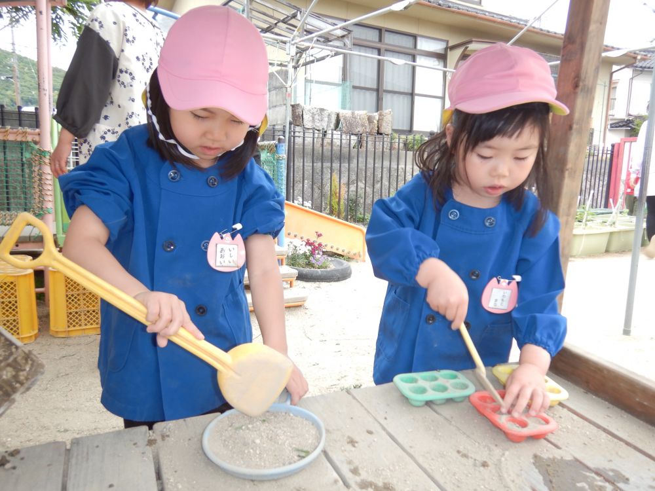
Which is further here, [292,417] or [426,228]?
[426,228]

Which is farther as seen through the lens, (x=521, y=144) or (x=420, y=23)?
(x=420, y=23)

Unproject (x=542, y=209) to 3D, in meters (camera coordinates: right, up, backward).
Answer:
(0.56, 0.09, -1.28)

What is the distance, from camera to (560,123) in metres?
1.51

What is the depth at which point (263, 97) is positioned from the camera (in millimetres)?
1005

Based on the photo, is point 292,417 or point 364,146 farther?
point 364,146

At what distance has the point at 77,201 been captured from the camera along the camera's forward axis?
1.04 meters

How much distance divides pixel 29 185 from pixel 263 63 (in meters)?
2.77

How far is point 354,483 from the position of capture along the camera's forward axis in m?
0.74

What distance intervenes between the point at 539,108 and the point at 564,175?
1.38 feet

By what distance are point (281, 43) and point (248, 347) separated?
7734mm

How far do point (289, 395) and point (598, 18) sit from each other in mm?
1352

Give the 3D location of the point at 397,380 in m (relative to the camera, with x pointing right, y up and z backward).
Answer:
(0.15, -0.29, -1.06)

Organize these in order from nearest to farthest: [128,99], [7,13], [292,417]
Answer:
[292,417] → [128,99] → [7,13]

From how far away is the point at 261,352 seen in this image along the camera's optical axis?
855mm

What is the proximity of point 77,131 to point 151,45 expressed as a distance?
0.46 meters

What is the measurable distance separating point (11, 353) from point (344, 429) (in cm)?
55

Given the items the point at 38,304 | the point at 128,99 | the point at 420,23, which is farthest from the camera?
the point at 420,23

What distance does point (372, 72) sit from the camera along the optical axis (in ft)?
32.0

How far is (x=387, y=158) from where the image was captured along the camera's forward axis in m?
8.02

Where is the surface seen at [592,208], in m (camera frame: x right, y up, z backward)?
(4.90, 0.68, -9.07)

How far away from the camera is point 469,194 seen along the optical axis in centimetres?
128

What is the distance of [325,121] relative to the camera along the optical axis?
8000 mm
